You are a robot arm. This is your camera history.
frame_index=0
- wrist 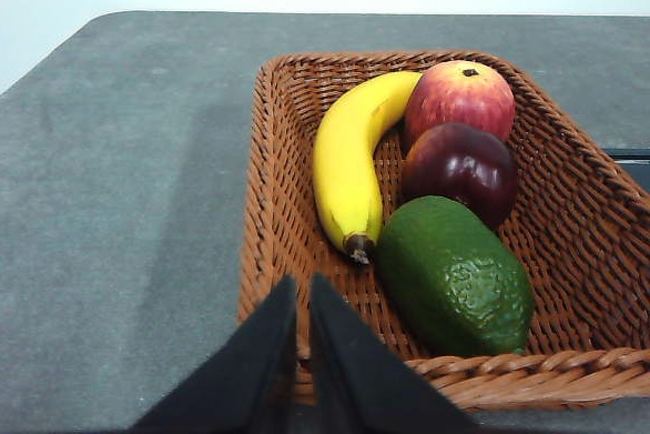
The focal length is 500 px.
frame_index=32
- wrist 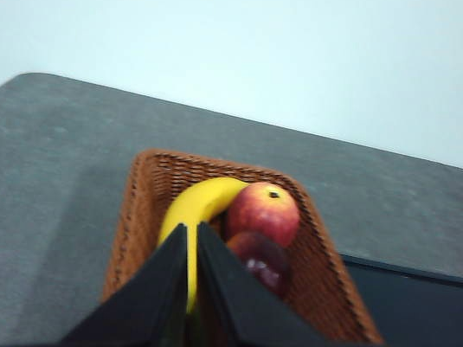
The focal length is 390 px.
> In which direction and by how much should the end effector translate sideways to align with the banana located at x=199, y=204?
Right 0.006 m
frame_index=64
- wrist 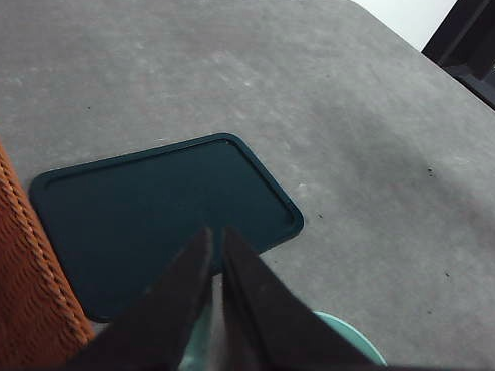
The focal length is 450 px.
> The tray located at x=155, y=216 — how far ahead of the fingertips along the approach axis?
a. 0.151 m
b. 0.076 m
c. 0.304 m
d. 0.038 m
c. 0.304 m
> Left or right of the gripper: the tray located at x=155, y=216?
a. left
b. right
a. left
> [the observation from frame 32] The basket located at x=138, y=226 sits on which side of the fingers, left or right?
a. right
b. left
b. left
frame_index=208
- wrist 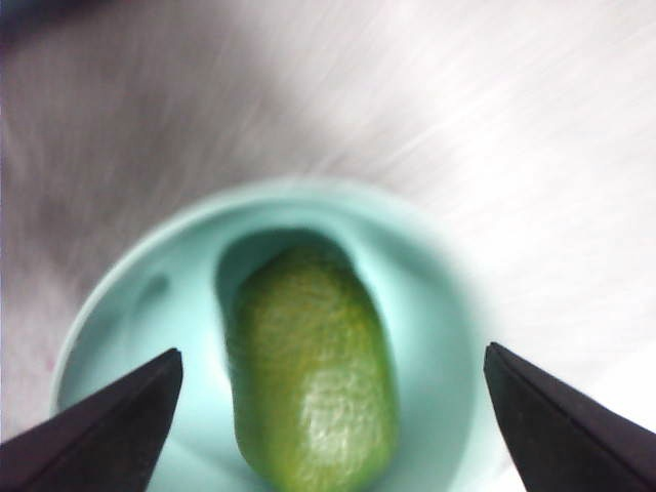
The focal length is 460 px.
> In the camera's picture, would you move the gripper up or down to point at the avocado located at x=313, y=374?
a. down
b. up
a. down
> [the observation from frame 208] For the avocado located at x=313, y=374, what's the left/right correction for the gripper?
Left 0.008 m
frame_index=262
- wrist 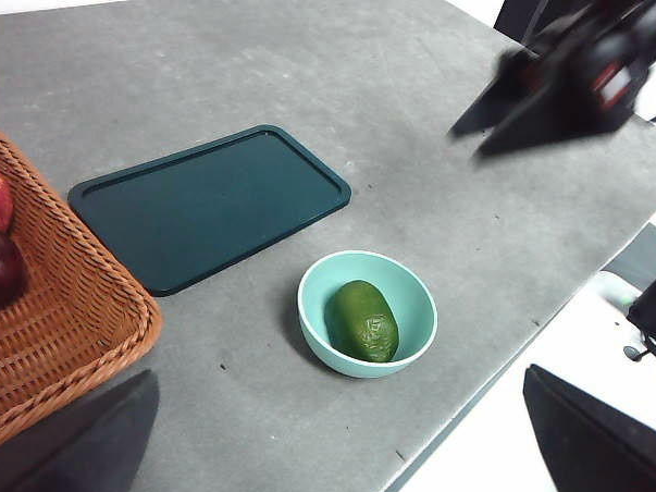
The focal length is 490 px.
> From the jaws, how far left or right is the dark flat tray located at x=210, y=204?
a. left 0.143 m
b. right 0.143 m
a. left 0.143 m
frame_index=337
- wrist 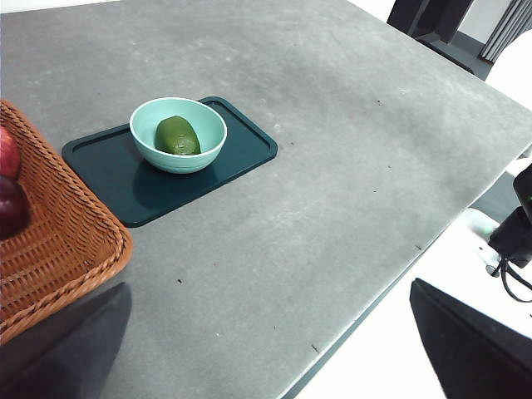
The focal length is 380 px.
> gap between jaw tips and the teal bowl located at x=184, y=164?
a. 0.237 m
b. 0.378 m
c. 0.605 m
b. 0.378 m
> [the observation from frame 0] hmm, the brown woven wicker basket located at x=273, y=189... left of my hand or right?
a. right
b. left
b. left
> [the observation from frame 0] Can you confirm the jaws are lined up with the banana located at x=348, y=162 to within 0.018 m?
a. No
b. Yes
a. No
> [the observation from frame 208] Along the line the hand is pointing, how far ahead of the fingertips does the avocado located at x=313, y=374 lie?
0.016 m
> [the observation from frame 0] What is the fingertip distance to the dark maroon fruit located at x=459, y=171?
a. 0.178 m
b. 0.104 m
a. 0.178 m
